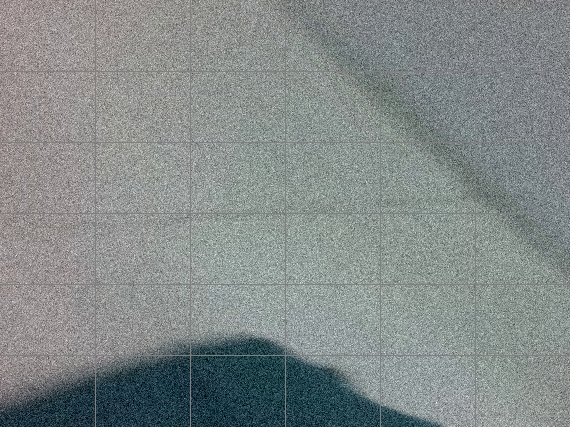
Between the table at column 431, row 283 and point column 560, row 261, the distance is 225 millimetres.
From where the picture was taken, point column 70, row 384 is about 402 millimetres away.
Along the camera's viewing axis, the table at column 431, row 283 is 719 millimetres out.
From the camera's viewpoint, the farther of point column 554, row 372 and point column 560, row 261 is point column 560, row 261.
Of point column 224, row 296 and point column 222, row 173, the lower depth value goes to point column 224, row 296.
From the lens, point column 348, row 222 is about 734 millimetres away.
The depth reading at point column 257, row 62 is 966 millimetres.
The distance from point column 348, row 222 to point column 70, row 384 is 378 millimetres.
